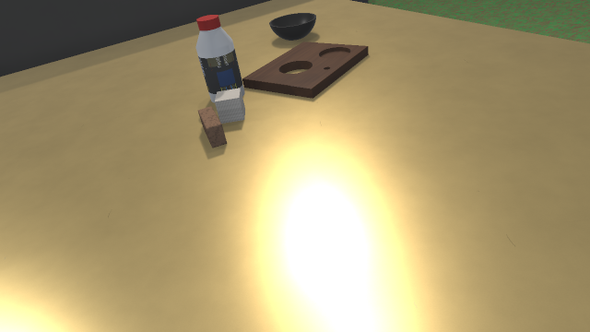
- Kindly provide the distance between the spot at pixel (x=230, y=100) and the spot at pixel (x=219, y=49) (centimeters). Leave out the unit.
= 8.0
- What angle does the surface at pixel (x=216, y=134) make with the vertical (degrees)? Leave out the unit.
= 0
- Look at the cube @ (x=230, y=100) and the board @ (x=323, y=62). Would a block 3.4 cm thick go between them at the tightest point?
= Yep.
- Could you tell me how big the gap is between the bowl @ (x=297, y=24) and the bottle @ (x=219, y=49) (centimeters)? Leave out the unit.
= 19.6
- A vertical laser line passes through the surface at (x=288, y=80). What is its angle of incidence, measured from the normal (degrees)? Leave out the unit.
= 2
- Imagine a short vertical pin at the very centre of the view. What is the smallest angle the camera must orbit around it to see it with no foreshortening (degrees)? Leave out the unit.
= 34
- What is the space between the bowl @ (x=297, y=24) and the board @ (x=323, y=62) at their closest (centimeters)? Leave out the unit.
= 4.4
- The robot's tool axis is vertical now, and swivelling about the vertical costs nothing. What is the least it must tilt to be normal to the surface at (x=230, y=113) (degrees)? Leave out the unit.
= 90
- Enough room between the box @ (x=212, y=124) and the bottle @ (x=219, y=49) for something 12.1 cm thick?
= Nope.
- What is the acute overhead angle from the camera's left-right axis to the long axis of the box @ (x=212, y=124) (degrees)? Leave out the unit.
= 68
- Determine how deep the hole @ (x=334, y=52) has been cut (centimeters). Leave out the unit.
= 0.7
